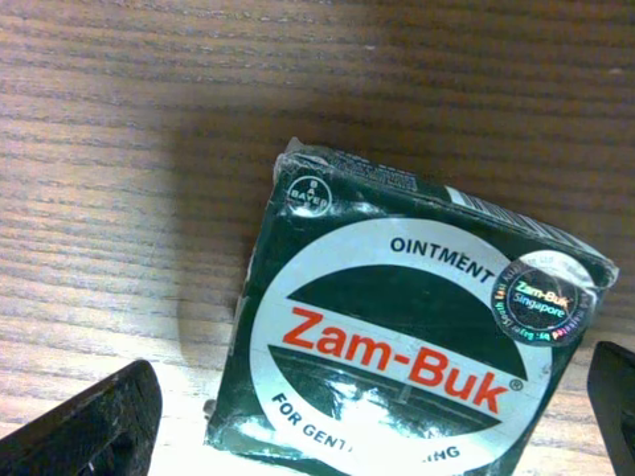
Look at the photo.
Prompt: what's the in-plane offset to the Zam-Buk ointment box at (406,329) from the tool tip's line
(Unit: centimetres) Format: JSON Use signs: + is right and down.
Response: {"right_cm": 0.9, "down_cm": -1.8}

Prompt: What's the z-distance of the Zam-Buk ointment box from the camera? (Unit: centimetres) Format: JSON
Response: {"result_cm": 8.6}

